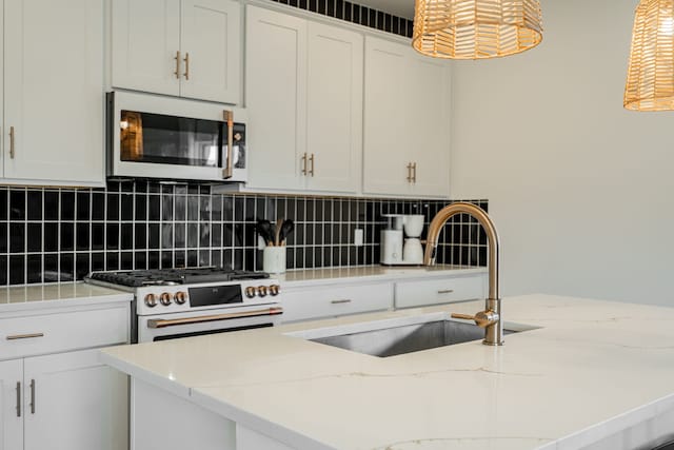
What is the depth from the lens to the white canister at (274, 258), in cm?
368.2
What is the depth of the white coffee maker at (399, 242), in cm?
430.9
